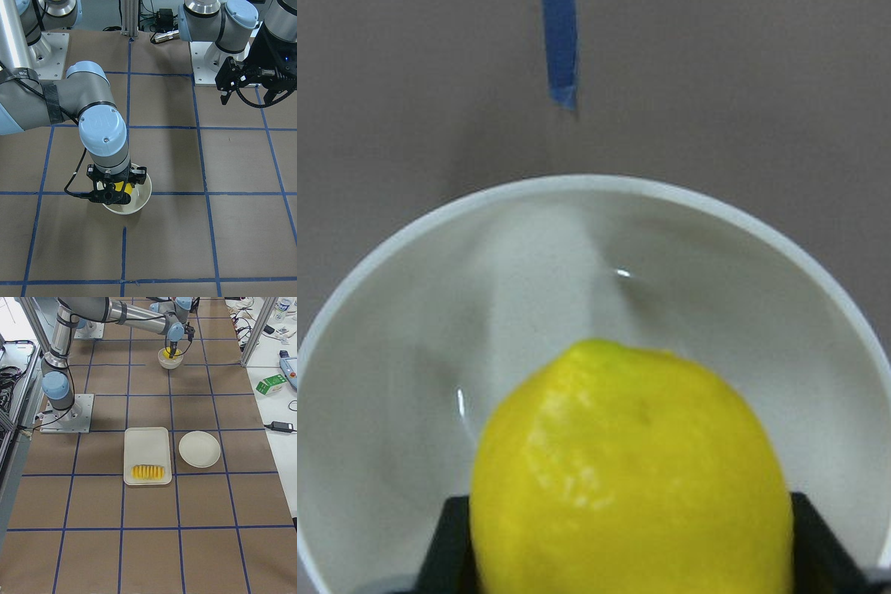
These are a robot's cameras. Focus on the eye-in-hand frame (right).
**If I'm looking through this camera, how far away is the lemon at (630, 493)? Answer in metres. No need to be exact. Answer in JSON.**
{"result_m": 0.12}

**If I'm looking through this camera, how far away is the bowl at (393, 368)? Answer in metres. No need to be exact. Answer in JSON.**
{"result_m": 0.21}

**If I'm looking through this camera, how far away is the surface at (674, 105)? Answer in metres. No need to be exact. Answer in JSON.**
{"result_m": 0.21}

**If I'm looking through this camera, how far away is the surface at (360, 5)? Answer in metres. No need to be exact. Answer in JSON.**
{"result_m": 0.21}

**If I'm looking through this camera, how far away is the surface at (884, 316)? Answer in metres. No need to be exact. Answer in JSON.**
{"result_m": 0.23}

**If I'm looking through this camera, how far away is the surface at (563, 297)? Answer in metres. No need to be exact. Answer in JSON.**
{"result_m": 0.22}

